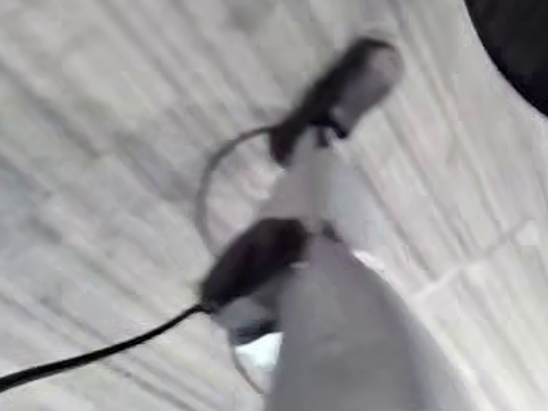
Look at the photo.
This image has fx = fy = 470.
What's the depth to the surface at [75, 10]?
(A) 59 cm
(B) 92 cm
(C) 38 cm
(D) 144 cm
(A)
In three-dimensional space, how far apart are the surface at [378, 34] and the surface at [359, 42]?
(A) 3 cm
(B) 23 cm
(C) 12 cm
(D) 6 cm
(A)
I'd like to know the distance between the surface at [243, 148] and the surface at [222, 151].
3 cm.
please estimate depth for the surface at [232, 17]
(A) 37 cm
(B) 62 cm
(B)
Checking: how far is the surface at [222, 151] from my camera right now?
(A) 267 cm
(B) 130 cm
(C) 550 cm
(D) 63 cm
(D)
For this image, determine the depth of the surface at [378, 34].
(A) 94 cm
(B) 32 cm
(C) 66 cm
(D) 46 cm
(C)
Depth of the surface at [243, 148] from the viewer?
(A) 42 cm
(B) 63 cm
(B)
